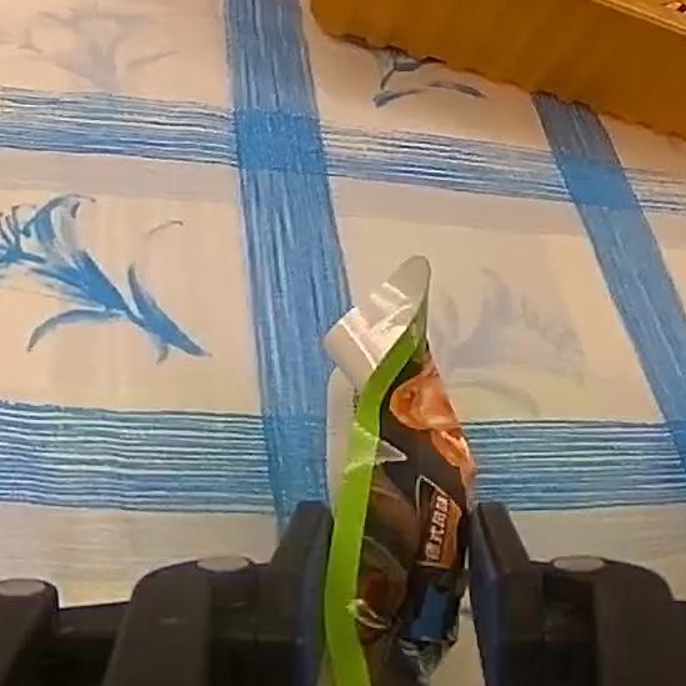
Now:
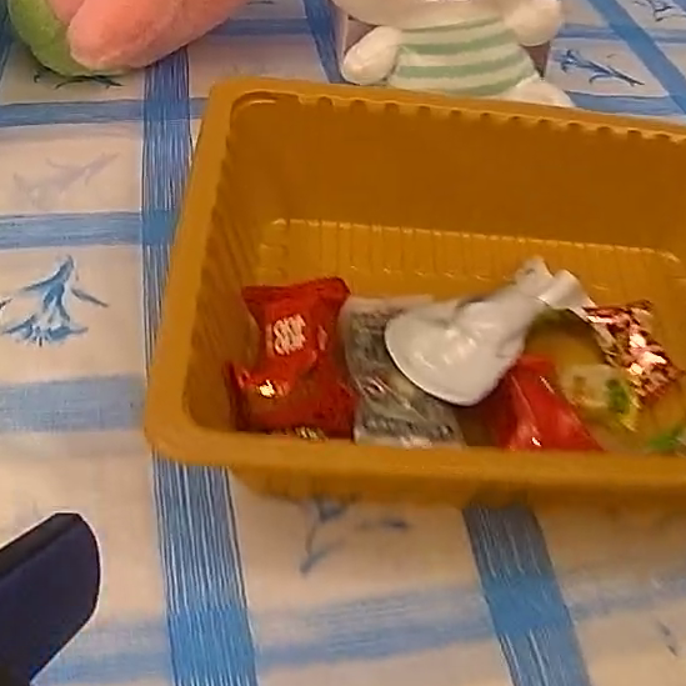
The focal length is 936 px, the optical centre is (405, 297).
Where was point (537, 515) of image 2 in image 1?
[602, 120]
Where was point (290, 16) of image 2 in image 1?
out of view
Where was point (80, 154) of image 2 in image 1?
out of view
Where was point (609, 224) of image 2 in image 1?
out of view
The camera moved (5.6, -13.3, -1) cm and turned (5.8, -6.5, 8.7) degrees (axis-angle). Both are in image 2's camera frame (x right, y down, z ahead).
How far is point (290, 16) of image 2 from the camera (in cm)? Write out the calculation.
Same point in image 1: out of view, so can't triangulate
Estimated depth ≈ 63.4 cm
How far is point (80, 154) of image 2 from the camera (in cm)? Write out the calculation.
Same point in image 1: out of view, so can't triangulate
Estimated depth ≈ 48.2 cm
